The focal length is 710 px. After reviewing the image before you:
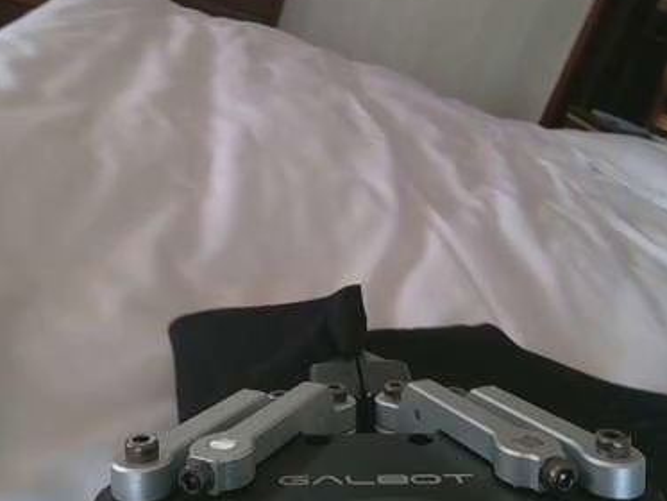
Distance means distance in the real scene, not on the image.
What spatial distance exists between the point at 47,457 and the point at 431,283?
336mm

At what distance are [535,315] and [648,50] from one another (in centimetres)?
338.6

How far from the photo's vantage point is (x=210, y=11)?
282.0 cm

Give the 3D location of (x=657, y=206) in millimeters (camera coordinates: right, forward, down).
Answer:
(554, 1220, -76)

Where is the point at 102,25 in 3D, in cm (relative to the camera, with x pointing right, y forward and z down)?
(-31.0, 92.7, -30.2)

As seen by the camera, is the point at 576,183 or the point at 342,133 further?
the point at 576,183

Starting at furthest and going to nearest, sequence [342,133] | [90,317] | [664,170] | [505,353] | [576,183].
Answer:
[664,170] > [576,183] > [342,133] > [505,353] > [90,317]

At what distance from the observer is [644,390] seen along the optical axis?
489mm

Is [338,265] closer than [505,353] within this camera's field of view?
No

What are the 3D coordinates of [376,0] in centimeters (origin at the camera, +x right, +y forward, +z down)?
(20.9, 338.7, -121.6)

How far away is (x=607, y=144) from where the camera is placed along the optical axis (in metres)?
1.55

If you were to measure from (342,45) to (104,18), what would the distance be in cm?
261.5

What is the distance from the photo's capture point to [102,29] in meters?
0.91

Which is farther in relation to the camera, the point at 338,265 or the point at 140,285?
the point at 338,265

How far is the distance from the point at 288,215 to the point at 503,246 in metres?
0.23

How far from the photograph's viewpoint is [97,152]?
53.3 centimetres

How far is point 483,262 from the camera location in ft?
2.03

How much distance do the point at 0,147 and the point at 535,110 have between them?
3621mm

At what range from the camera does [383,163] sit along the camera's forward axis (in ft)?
2.50

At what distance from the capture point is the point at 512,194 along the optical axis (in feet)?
2.88

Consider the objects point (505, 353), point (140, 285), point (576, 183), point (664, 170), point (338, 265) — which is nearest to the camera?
point (140, 285)

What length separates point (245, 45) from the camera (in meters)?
1.18

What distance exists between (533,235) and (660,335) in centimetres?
17.0
